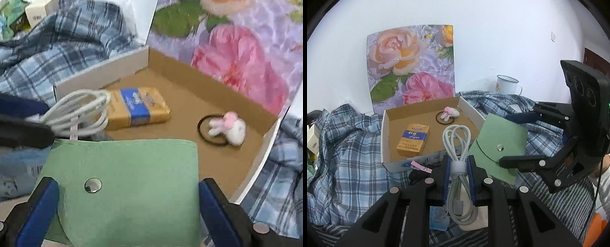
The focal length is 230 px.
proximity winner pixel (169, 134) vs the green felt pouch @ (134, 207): The green felt pouch @ (134, 207).
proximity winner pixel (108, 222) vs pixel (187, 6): Pixel (108, 222).
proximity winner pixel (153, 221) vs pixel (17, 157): Pixel (153, 221).
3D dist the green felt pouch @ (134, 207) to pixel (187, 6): 15 in.
